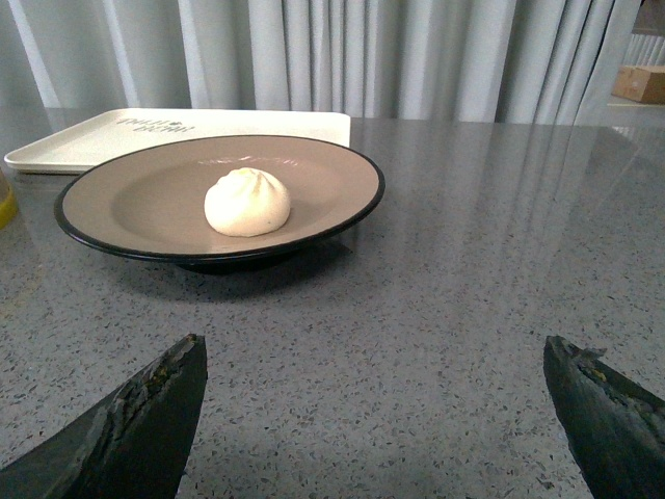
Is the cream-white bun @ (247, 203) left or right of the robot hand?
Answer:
left
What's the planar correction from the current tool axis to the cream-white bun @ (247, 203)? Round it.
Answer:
left by 0.06 metres, then down by 0.04 metres
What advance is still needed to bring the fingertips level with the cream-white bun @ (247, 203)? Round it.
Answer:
0.18 metres
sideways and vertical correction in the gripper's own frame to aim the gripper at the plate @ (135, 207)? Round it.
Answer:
left by 0.16 metres, then down by 0.06 metres
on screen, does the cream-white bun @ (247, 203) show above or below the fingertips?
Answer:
above
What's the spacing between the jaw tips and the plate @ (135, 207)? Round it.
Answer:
0.27 metres
